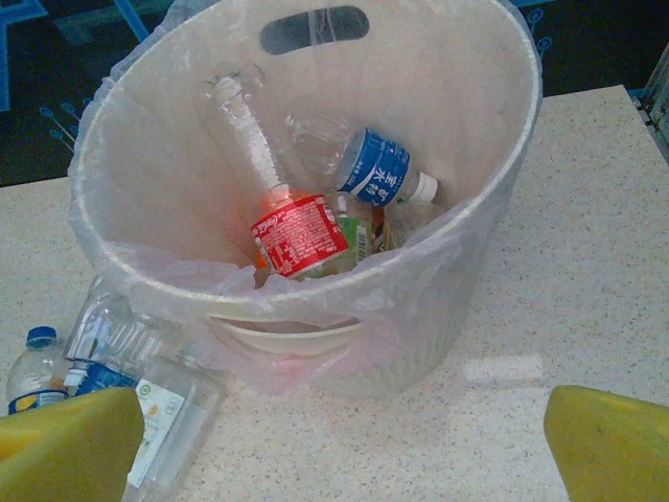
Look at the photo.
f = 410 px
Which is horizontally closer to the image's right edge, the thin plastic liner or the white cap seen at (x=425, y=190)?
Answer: the white cap
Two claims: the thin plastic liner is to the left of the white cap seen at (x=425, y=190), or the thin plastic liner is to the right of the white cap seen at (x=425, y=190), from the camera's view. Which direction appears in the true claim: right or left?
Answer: left
